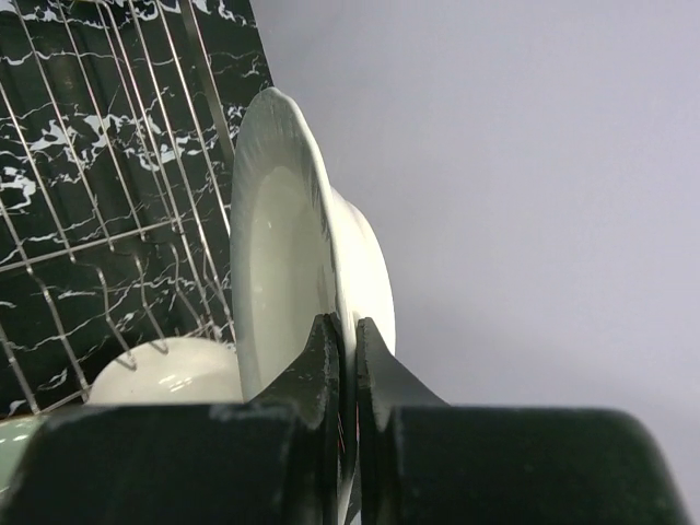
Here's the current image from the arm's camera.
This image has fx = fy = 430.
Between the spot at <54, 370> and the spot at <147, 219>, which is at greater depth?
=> The spot at <147, 219>.
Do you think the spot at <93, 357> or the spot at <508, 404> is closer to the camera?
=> The spot at <93, 357>.
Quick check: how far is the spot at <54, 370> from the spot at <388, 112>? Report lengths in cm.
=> Approximately 40.9cm.
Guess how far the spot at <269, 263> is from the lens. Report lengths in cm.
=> Approximately 23.1cm.
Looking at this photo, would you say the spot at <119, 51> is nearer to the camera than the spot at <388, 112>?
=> Yep.
